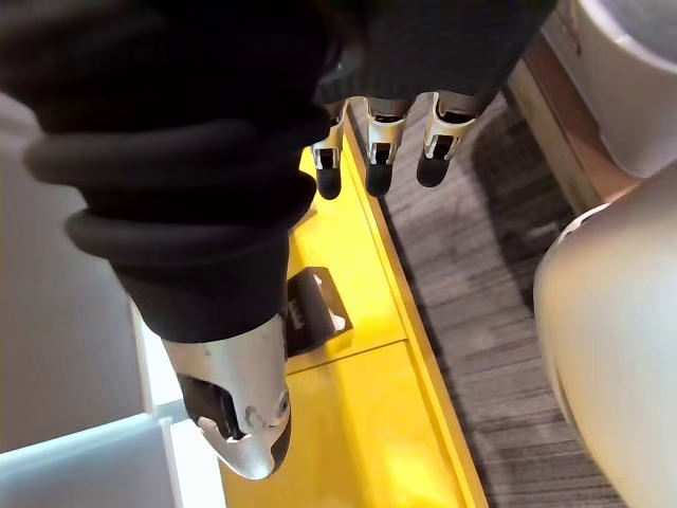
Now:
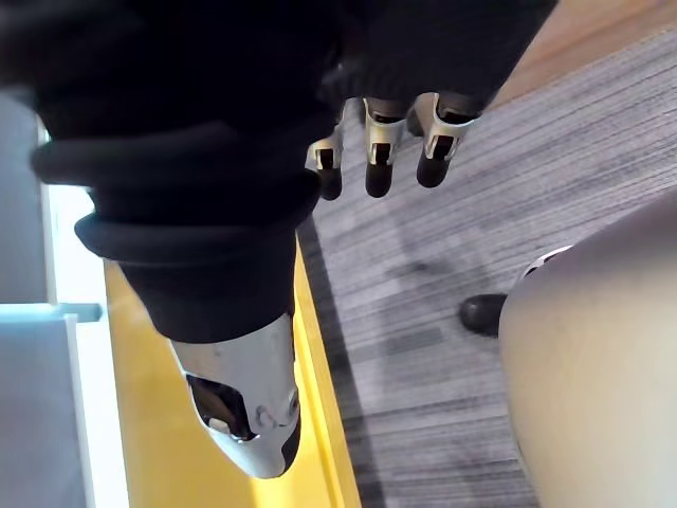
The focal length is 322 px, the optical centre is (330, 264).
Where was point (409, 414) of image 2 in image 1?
out of view
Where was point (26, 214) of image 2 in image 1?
[115, 319]
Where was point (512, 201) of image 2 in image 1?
out of view
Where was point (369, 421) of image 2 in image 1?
out of view
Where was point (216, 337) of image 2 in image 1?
on the gripper
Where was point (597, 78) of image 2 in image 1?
out of view
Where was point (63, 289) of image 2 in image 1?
[156, 391]
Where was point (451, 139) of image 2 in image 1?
on the gripper
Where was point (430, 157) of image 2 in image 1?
on the gripper
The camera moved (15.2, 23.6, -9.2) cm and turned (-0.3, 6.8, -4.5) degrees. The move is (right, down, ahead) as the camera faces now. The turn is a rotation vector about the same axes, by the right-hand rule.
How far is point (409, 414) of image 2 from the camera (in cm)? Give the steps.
Same point in image 1: out of view, so can't triangulate
Depth by eye ≈ 60.8 cm
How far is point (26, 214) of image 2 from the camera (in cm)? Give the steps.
Same point in image 1: (115, 319)
Lens distortion: small
Corrected for the turn = (115, 319) rotated by (0.3, -6.8, 4.5) degrees = (51, 302)
Parallax in y = 302 − 214 = 88 px
Pixels from centre = 302 − 264 = 38 px
Depth = (focal length × move down − pixels from centre × move ahead) ÷ parallax = (322 × 23.6 − 38 × (-9.2)) ÷ 88 = (7599.2 − (-349.6)) ÷ 88 = 7948.8 ÷ 88 = 90.3 cm
